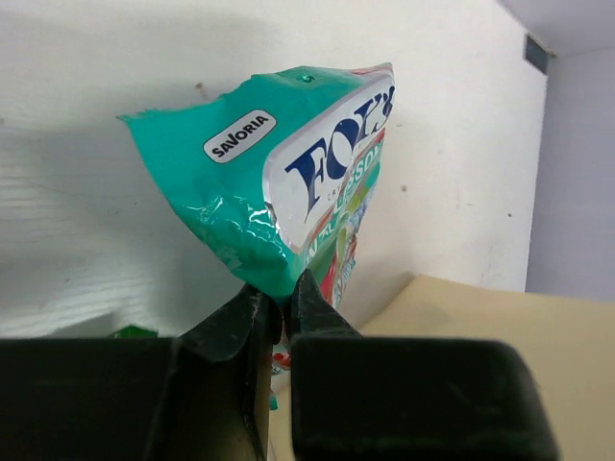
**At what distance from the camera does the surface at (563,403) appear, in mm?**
Depth: 181 millimetres.

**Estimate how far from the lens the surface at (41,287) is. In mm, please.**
It's roughly 159 millimetres from the lens.

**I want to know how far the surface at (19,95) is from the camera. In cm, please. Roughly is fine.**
Looks like 15 centimetres.

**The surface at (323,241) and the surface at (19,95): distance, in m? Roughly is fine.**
My estimate is 0.13 metres.

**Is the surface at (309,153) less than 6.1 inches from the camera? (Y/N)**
Y.

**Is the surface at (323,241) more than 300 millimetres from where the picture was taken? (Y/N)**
N.

